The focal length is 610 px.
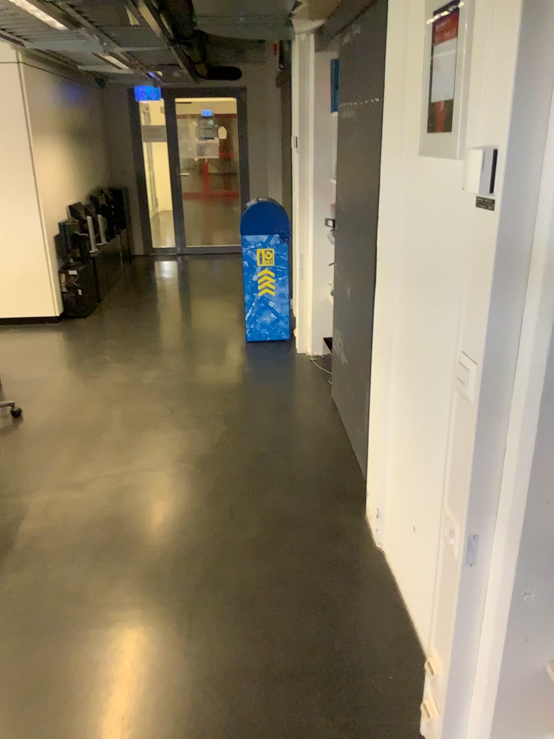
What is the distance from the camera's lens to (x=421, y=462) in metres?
1.86

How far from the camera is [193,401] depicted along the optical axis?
12.4 ft

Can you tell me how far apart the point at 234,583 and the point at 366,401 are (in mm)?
951

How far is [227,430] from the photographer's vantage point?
343 cm

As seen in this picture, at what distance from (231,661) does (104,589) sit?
59 cm

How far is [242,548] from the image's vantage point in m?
2.45

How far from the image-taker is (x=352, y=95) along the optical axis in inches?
124

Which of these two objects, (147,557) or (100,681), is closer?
(100,681)

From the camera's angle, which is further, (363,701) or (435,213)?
(363,701)

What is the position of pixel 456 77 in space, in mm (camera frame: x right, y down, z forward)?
(423, -665, 1438)

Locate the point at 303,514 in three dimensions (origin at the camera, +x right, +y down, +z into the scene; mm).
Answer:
(118, 664, 2672)

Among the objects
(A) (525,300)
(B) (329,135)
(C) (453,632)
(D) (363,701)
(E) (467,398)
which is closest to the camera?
(A) (525,300)

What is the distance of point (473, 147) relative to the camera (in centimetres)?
132

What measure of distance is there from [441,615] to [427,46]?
1.44 m

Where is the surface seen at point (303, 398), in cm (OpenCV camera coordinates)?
(17, 23, 382)

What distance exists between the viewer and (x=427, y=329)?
174cm

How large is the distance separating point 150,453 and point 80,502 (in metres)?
0.51

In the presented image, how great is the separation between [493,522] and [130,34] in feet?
12.0

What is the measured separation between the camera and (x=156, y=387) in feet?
13.1

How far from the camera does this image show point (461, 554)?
4.41 feet

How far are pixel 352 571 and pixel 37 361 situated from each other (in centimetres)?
305

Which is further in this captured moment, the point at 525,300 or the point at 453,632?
the point at 453,632

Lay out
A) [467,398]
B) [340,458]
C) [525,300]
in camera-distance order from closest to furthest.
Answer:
1. [525,300]
2. [467,398]
3. [340,458]
